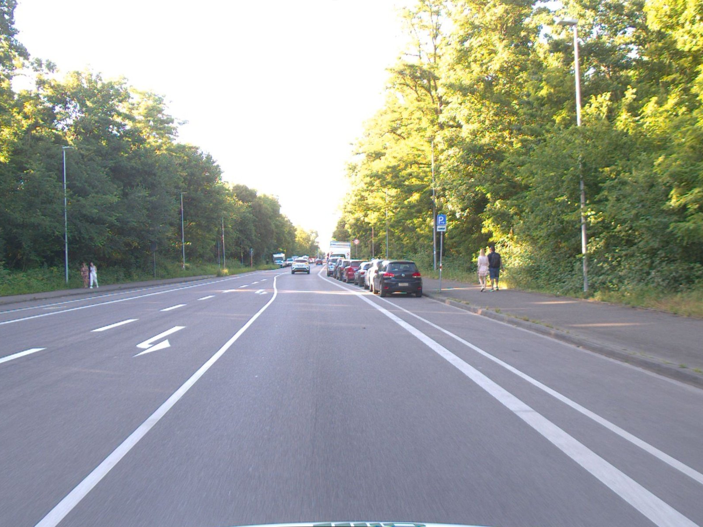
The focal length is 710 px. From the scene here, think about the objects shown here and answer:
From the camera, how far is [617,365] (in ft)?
35.3

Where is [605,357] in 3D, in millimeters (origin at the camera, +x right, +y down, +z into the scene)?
(4138, 1456, 11705)

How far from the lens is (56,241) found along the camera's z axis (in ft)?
151

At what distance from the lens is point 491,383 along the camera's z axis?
9.07 metres

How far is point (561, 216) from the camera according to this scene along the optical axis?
25744 mm

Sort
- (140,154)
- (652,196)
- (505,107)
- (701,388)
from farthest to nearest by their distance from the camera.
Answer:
(140,154), (505,107), (652,196), (701,388)

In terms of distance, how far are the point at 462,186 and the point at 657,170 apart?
60.6 ft

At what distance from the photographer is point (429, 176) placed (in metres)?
46.8

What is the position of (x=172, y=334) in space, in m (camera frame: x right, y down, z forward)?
(-3.62, 1.38, 14.32)

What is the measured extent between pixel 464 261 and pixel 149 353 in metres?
34.0

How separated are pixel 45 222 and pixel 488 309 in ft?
104

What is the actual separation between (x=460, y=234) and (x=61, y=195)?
24.7 m

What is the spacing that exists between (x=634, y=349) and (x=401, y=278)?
1778 centimetres

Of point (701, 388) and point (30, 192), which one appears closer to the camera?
point (701, 388)

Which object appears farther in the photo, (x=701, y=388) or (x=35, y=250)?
(x=35, y=250)

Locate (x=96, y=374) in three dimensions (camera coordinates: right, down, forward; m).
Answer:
(-3.41, 1.42, 9.40)

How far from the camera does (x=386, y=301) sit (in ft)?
83.3

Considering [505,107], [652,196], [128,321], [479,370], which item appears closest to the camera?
[479,370]

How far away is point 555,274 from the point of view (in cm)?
2858

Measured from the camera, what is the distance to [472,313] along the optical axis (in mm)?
20285

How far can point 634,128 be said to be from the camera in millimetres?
22695

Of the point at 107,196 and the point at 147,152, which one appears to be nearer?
the point at 107,196

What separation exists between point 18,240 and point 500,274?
3260 centimetres
